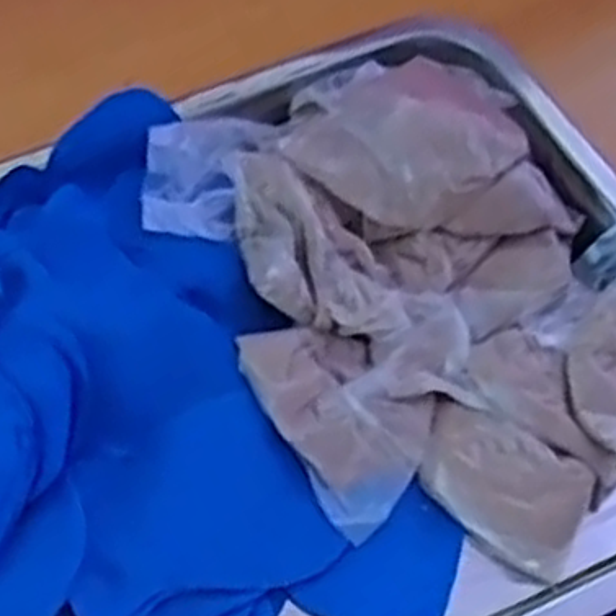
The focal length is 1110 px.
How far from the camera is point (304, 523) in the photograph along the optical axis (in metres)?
0.397

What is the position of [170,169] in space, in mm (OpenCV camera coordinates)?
(-57, -58, 467)

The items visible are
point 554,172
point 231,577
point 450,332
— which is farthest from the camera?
point 554,172

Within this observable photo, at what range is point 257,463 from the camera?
16.03 inches

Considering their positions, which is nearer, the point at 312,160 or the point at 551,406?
the point at 551,406

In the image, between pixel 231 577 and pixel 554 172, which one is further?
pixel 554 172

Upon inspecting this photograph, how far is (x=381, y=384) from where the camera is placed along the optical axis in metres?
0.409

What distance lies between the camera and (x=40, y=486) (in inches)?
14.92

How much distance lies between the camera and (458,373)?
0.416m

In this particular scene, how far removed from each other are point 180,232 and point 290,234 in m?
0.048

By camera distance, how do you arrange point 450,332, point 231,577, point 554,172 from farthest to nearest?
point 554,172
point 450,332
point 231,577

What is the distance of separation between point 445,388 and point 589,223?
0.099m

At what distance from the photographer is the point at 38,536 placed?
1.222ft

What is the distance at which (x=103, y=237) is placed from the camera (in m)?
0.448

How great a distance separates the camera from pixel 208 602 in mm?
378

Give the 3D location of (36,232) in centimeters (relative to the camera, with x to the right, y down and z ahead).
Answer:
(-10.9, -3.0, 44.8)

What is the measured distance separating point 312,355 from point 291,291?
0.084ft

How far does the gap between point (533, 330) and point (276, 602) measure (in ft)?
0.462

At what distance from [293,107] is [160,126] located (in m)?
0.061

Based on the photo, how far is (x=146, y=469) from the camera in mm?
396

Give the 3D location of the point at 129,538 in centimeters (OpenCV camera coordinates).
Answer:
(-6.2, 8.0, 38.1)

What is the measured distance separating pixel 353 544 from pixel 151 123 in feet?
0.649
